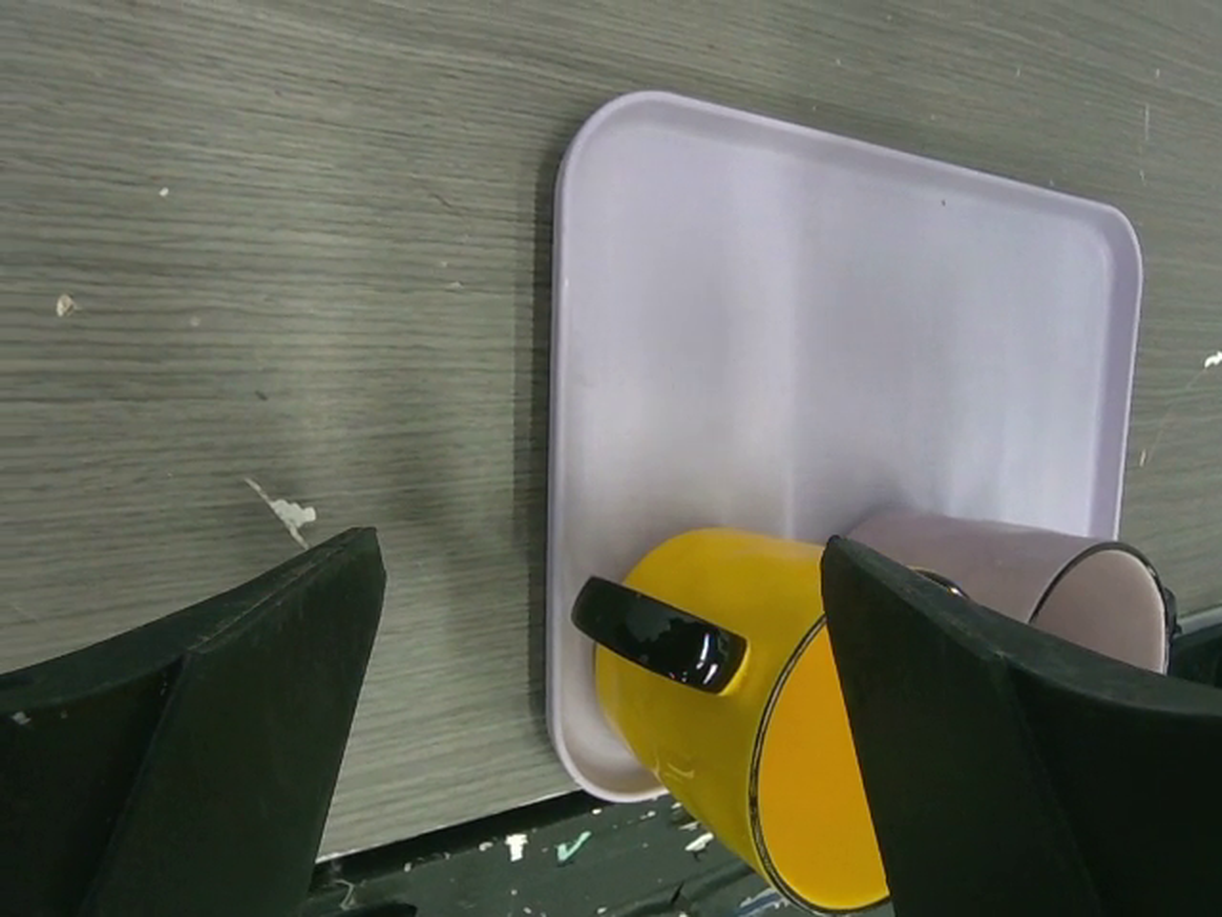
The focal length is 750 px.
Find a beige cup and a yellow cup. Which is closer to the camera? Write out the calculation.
Beige cup: pixel (1093, 593), depth ≈ 25.5 cm
Yellow cup: pixel (715, 669), depth ≈ 16.6 cm
Depths: 16.6 < 25.5
Answer: yellow cup
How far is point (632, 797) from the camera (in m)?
0.245
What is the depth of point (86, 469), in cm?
17.2
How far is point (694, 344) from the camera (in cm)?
24.8
